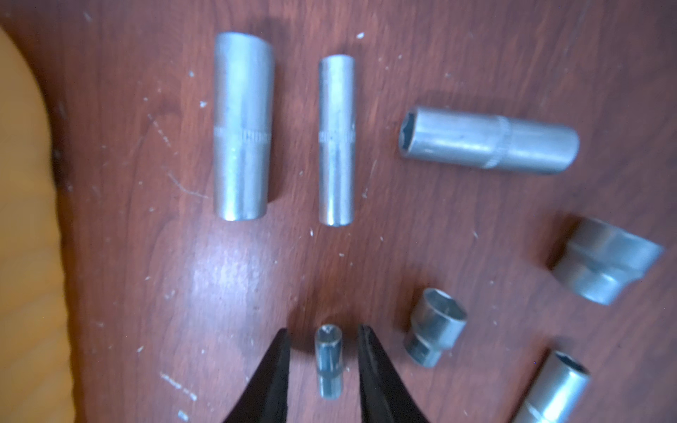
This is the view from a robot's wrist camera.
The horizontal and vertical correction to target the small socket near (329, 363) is 1 millimetre left and 3 millimetres down.
